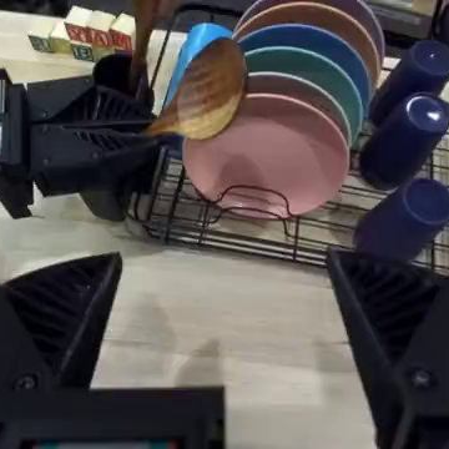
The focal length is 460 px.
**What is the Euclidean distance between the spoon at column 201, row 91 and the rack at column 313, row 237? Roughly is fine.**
Approximately 11 inches.

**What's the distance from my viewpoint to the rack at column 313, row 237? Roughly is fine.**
Approximately 22 inches.

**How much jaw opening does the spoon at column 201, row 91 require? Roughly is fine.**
Approximately 3 inches.

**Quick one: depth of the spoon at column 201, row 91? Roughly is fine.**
Approximately 13 inches.

